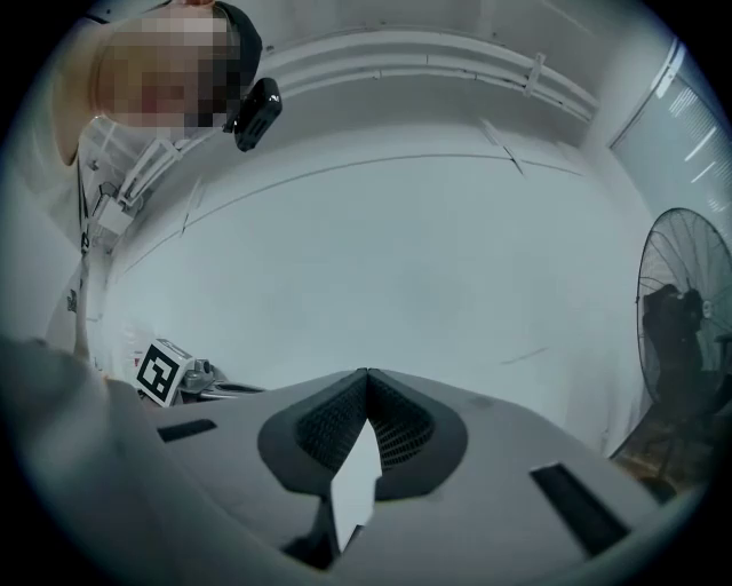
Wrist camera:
Q: Which is further off, the point at <296, 181> or the point at <317, 305>?
A: The point at <296, 181>.
Q: Which is further off, the point at <373, 350> or the point at <216, 251>?
A: The point at <216, 251>.
Q: Which is further off, the point at <317, 369> or the point at <241, 262>?
A: The point at <241, 262>.
Q: Check whether the distance from the camera to the point at <343, 152> exceeds 2000 mm. Reply YES or NO.
A: NO.
Q: What is the true 3D distance from the point at <296, 181> to the point at <317, 369>?
A: 1017 mm.
